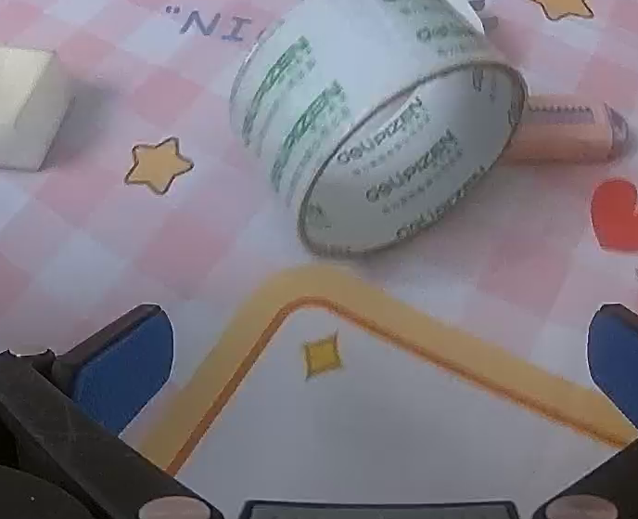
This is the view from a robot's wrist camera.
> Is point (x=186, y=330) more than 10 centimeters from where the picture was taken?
Yes.
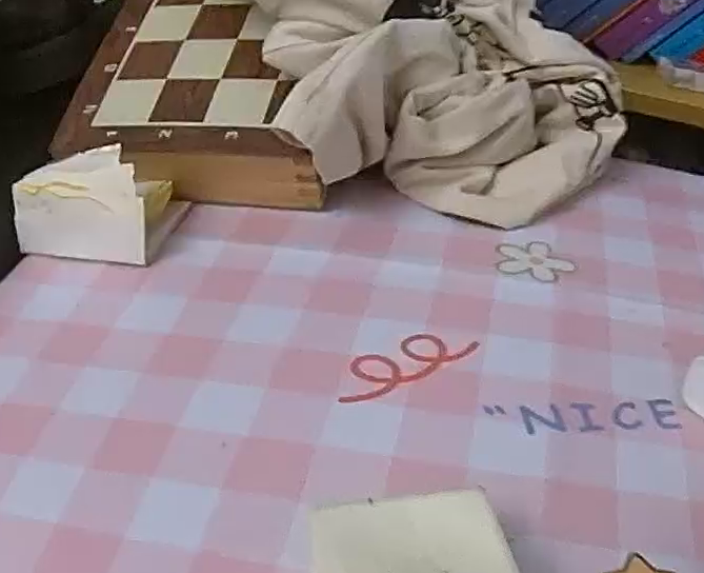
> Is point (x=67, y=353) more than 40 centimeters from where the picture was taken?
No.
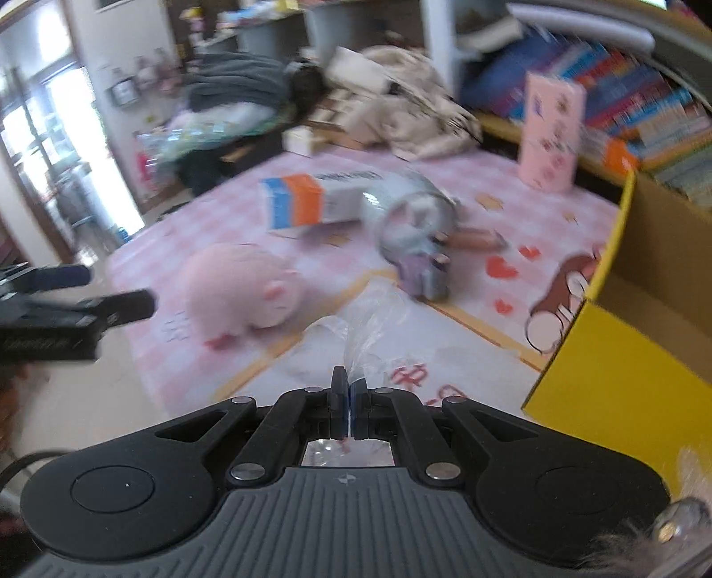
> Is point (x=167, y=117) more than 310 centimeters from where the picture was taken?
No.
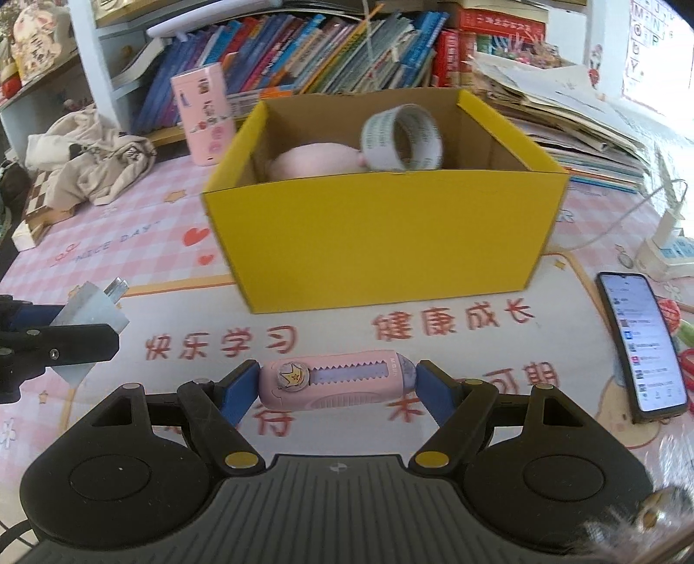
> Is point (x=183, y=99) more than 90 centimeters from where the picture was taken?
No.
